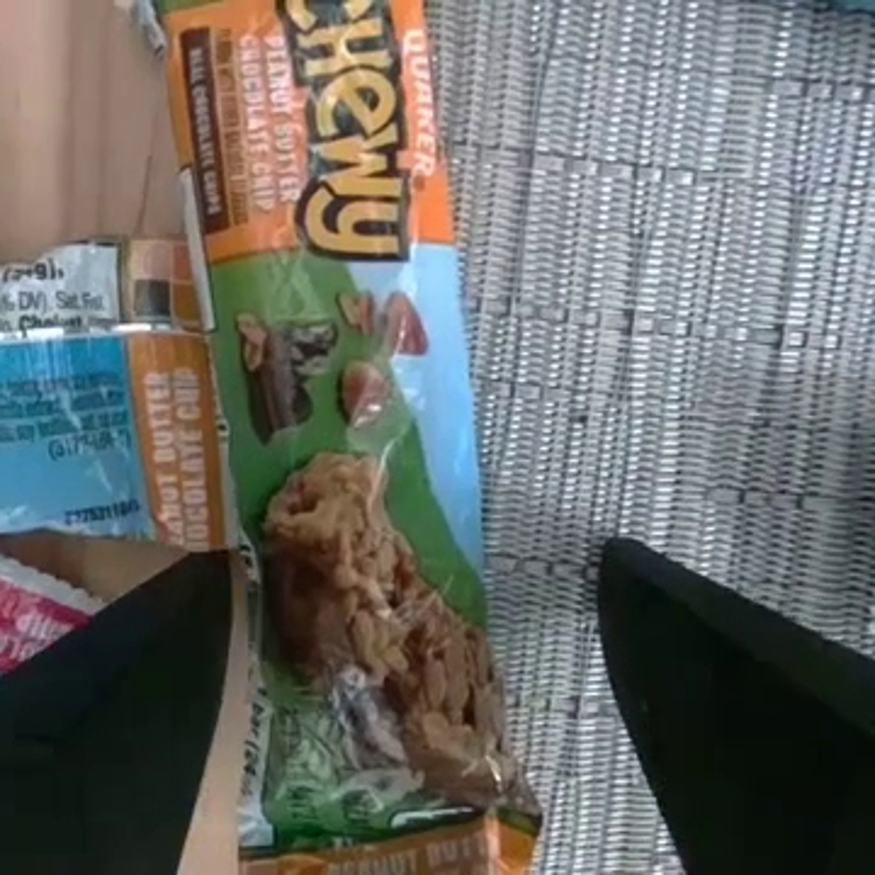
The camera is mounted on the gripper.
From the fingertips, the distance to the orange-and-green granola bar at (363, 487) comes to 0.026 metres.
